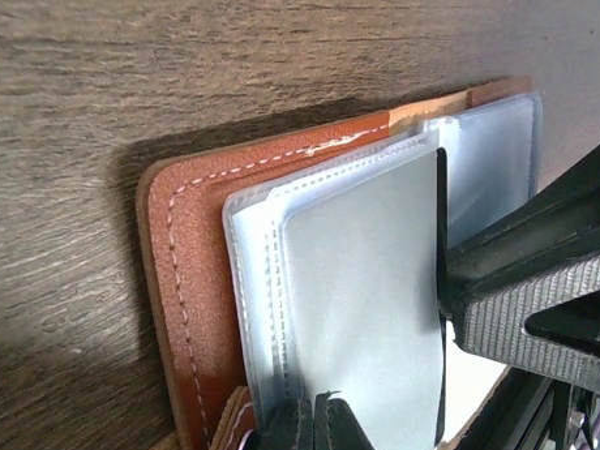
how far away is the point at [29, 408] from the camera in this shot
Use mm. Tell me briefly. Roughly 61 mm.
What's the depth of the point at [538, 17] in this frame (mm)? Tell me briefly. About 185 mm.
What's farther from the viewpoint: the point at [556, 116] or the point at [504, 333]? Tell me briefly. The point at [556, 116] is deeper.
